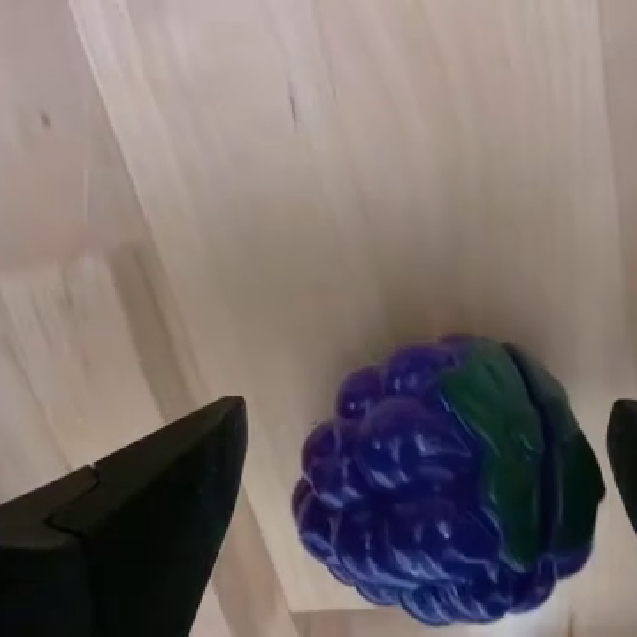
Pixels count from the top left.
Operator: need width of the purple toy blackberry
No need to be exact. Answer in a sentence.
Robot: The span of the purple toy blackberry from edge to edge is 2 in.
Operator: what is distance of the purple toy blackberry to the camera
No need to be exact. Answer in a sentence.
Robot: Seen from the camera, the purple toy blackberry lies at a depth of 3 in.
